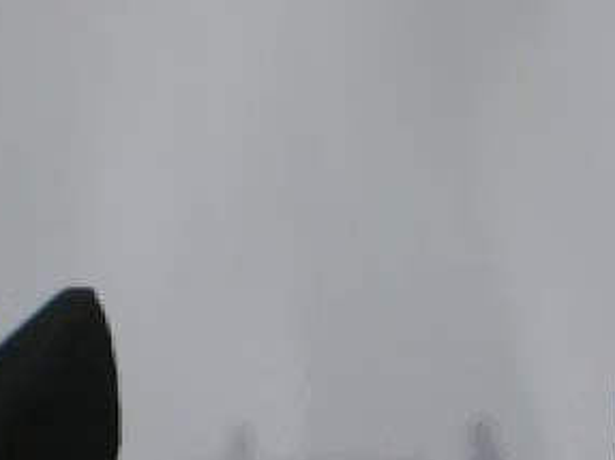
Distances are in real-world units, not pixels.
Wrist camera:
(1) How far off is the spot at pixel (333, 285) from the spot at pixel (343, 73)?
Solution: Looks like 82 millimeters.
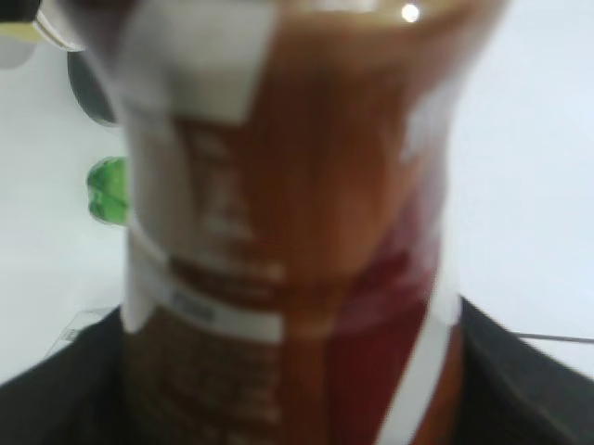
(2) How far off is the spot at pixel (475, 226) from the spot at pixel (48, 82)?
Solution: Looks like 327 millimeters.
